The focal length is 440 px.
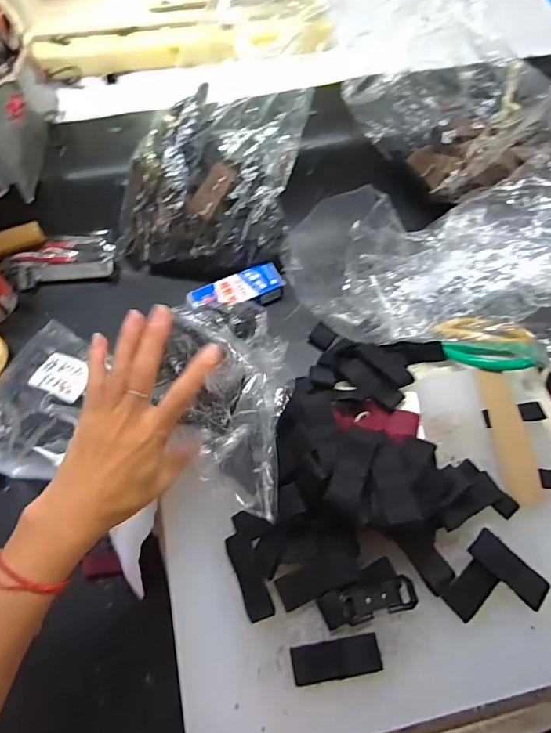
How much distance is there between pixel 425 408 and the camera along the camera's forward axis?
43.7 cm

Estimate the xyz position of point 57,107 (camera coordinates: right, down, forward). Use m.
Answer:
(-0.277, -0.329, 0.568)

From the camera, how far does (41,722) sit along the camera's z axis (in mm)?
330

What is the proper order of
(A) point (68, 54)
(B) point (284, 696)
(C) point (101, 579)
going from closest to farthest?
(B) point (284, 696) → (C) point (101, 579) → (A) point (68, 54)

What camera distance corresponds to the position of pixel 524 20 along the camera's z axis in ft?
2.221

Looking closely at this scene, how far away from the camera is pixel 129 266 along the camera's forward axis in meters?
0.558

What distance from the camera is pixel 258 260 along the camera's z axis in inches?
20.50

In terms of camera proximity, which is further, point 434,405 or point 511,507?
point 434,405

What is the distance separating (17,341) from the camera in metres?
0.497

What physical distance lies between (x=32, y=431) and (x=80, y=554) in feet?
0.584

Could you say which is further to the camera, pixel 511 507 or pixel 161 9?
pixel 161 9

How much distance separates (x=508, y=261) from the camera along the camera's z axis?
0.478 metres

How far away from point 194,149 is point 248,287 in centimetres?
15.4

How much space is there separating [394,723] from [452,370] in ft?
1.009

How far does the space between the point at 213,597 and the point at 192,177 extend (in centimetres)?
40.9

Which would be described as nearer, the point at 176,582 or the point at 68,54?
the point at 176,582

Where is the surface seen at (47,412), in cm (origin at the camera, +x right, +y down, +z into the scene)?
(-21.7, 4.4, 42.0)

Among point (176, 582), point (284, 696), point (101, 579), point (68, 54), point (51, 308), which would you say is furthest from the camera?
point (68, 54)

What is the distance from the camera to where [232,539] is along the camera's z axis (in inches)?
14.36

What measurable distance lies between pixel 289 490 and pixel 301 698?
14.7 cm

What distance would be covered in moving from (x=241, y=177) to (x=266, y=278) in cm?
11.2

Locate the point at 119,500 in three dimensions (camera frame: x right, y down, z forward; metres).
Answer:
(-0.108, 0.093, 0.305)

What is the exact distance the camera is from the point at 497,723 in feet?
1.094
